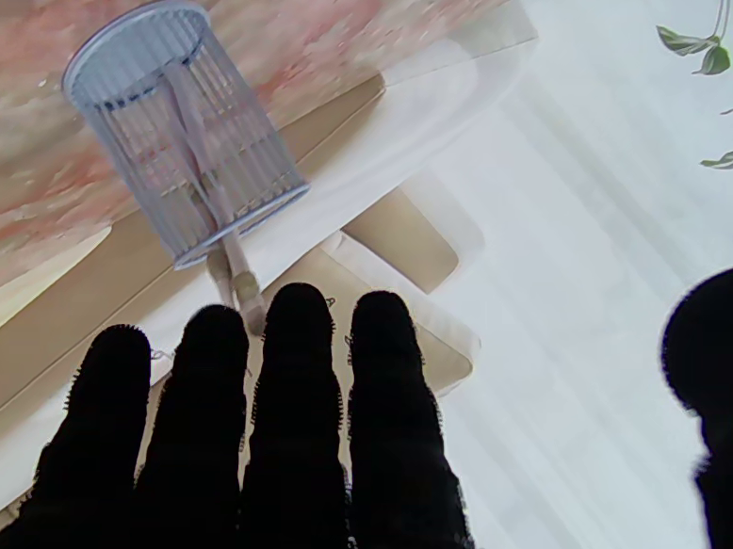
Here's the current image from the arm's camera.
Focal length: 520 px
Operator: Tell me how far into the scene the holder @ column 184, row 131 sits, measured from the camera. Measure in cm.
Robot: Maybe 25.7 cm.
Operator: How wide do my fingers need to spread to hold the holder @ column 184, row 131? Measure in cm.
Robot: Best guess: 10.7 cm.
